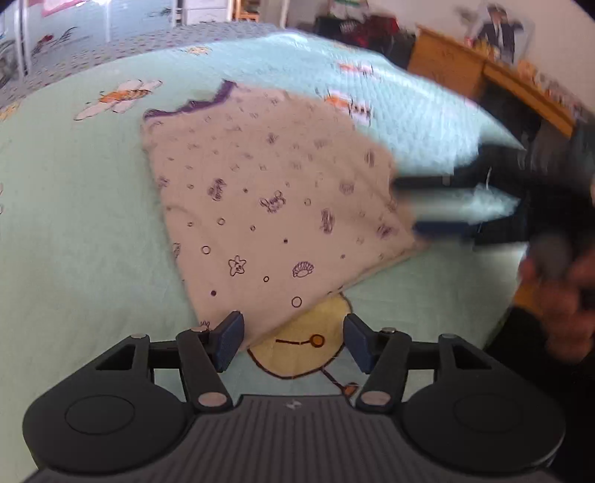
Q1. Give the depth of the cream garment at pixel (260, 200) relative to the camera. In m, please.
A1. 0.195m.

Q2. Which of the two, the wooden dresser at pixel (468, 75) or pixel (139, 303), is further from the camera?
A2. The wooden dresser at pixel (468, 75).

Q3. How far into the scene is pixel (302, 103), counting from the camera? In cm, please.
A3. 30.4cm.

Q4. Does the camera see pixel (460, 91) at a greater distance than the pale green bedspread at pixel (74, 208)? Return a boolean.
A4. True

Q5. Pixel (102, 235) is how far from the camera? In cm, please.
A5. 17.5cm.

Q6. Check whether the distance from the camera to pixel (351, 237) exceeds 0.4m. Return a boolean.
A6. False

